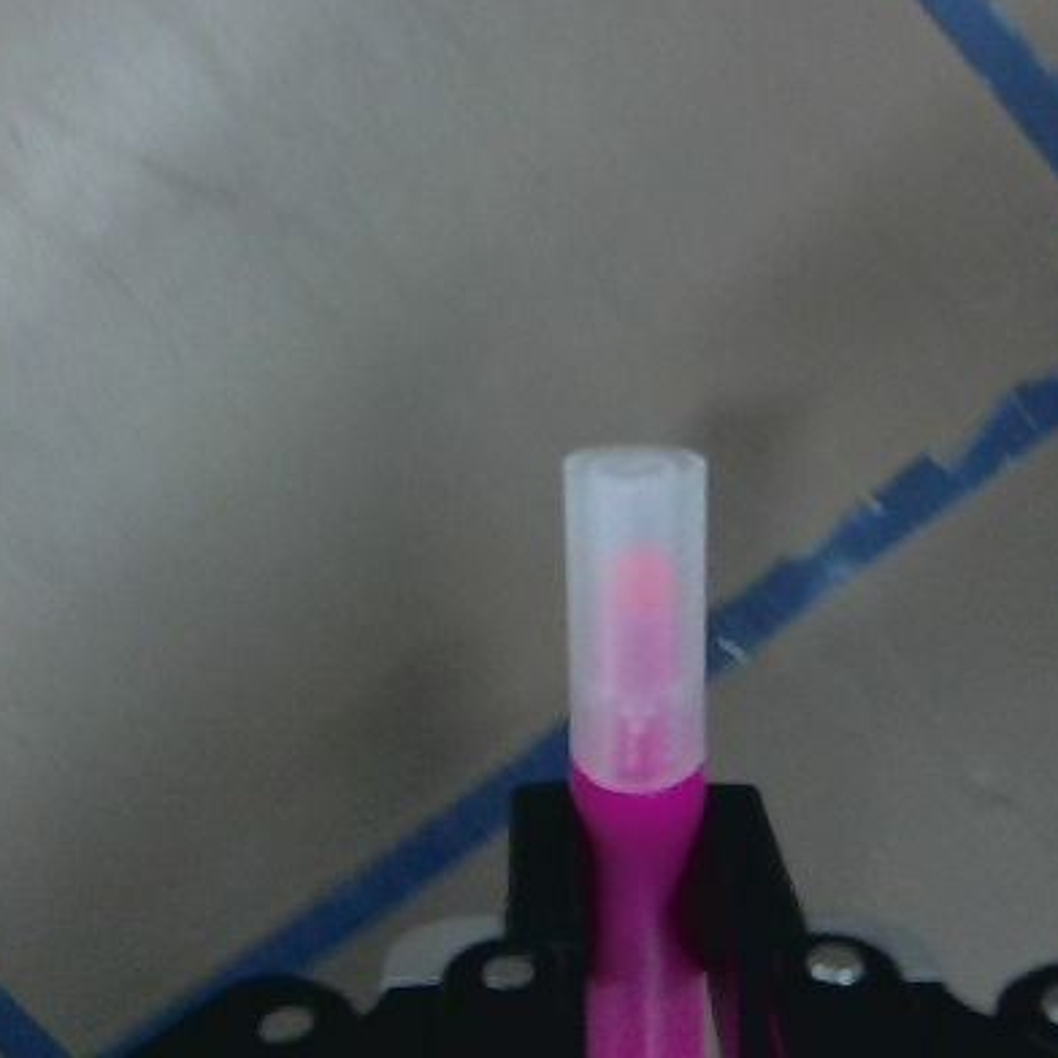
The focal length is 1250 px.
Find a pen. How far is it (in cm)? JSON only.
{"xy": [634, 501], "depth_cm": 13.9}
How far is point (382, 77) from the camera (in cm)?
19.7
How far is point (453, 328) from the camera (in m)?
0.204
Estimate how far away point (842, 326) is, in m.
0.201
